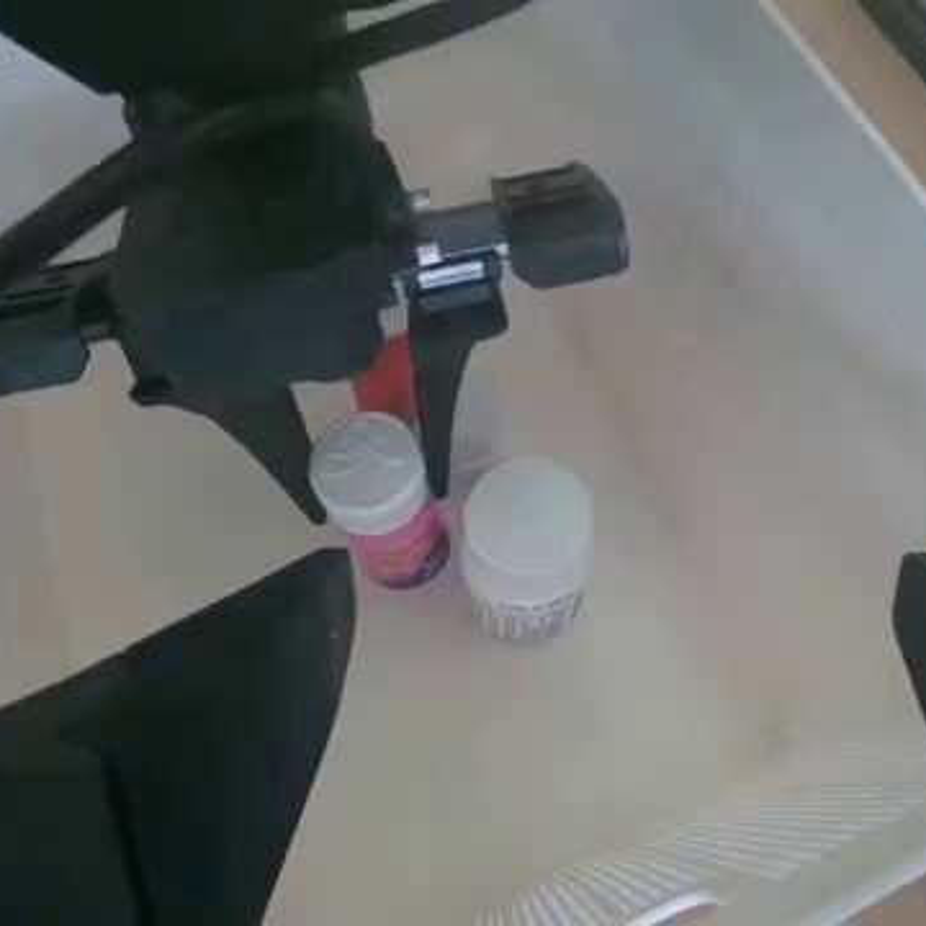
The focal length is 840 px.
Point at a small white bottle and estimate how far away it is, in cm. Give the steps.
Pixel: (526, 546)
Opposite edges: (459, 550), (592, 550)
Size in pixels = 592 - 459 = 133 px
Actual size ≈ 4.6 cm
Distance from the camera = focal length * actual size / size in pixels = 840 * 4.6 / 133 = 29.1 cm
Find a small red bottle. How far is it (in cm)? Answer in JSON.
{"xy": [384, 515], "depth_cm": 27.9}
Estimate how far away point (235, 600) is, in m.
0.090
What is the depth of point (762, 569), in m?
0.373
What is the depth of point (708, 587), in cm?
37.3
